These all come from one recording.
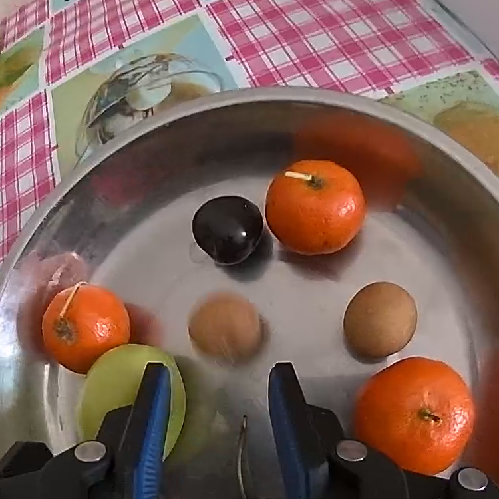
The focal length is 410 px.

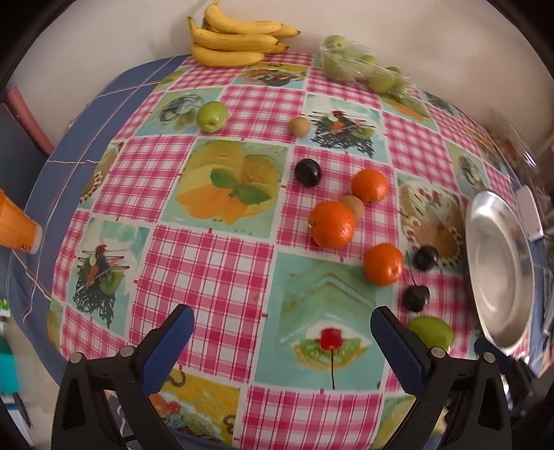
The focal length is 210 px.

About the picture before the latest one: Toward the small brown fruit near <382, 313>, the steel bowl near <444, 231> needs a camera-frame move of 32 millimetres left, 28 millimetres down and 11 millimetres back.
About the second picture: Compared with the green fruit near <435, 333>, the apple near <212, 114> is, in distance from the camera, farther.
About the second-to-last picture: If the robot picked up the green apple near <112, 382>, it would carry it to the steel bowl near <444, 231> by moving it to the right in the frame.
